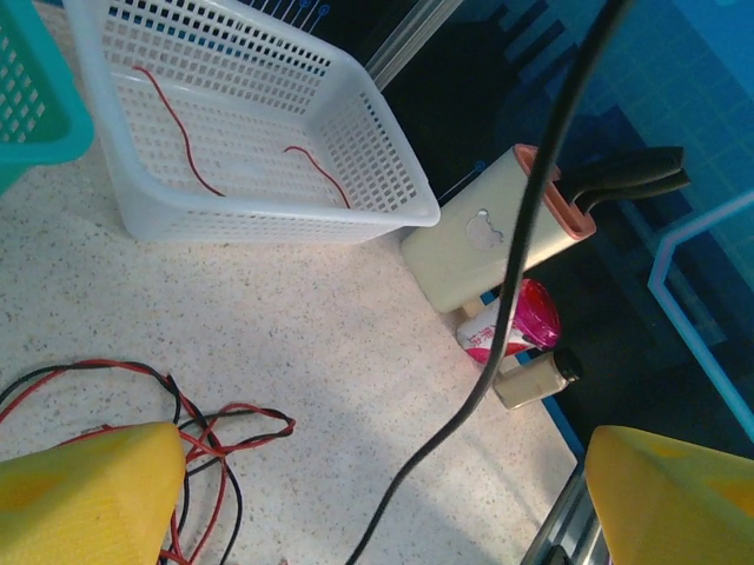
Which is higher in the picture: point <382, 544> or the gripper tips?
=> the gripper tips
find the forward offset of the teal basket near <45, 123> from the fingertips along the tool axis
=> approximately 21.9 centimeters
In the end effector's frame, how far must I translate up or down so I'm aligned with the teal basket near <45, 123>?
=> 3.4 centimeters up
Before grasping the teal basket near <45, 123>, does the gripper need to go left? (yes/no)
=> yes
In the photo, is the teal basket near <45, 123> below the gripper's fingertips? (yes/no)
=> no
